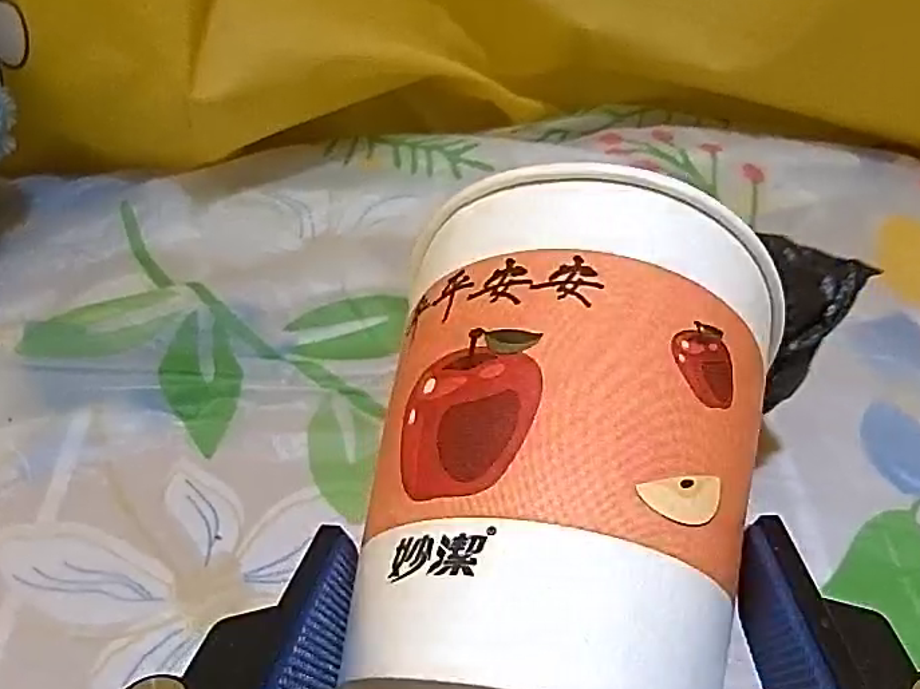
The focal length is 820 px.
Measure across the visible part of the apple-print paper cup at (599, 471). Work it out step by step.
Physical size ≈ 5.2 cm
Opposite edges: (384, 436), (747, 496)
Size in the image = √((747 - 384)² + (496 - 436)²) = 368 px
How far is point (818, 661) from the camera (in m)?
0.08
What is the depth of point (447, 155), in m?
0.33
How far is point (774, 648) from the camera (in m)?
0.10
